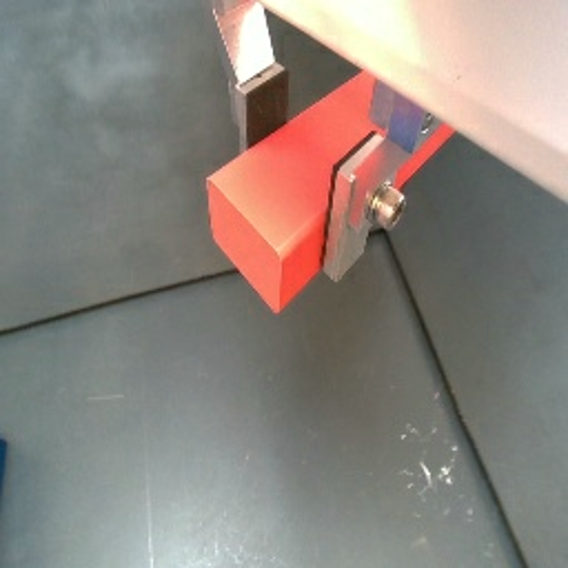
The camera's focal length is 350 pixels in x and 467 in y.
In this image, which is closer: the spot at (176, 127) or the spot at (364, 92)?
spot at (364, 92)
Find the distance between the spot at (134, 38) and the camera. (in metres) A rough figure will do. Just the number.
0.28
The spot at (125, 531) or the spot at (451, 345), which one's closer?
spot at (125, 531)
